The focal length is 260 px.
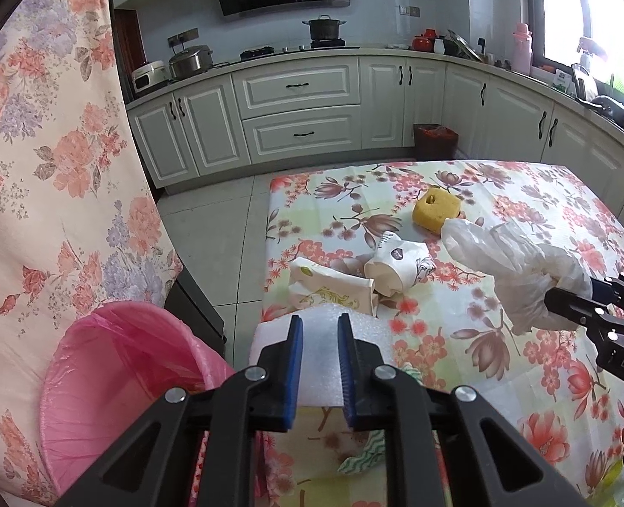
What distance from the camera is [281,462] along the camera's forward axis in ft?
0.551

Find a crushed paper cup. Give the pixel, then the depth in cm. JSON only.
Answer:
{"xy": [396, 264], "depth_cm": 23.7}

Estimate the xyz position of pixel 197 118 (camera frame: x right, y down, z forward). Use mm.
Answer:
(-715, -842, 1376)

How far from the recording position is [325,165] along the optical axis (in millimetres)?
1730

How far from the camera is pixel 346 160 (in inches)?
67.39

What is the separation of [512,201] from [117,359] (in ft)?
2.102

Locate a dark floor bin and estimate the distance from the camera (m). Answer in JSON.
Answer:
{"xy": [435, 142], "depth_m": 1.378}

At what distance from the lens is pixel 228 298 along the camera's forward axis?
3.480 feet

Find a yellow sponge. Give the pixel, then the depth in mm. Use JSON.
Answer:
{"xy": [435, 208], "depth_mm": 314}

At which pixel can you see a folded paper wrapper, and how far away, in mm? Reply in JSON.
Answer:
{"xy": [330, 287], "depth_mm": 240}

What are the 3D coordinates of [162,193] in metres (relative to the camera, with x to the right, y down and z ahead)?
(-1.177, -0.471, 1.796)

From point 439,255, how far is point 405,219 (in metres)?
0.078

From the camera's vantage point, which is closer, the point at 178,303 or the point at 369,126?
the point at 178,303

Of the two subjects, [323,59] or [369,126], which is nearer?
[323,59]

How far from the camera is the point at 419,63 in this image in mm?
1213

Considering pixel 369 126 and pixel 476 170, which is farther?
pixel 369 126

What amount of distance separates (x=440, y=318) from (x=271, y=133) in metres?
1.568

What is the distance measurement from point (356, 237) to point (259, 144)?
4.794ft

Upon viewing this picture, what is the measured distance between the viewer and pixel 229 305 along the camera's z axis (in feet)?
3.391

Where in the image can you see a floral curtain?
[44,170]

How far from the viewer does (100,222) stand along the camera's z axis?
13.56 inches

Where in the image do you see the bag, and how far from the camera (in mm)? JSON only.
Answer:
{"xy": [513, 269], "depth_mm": 143}

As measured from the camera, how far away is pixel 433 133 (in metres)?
1.369
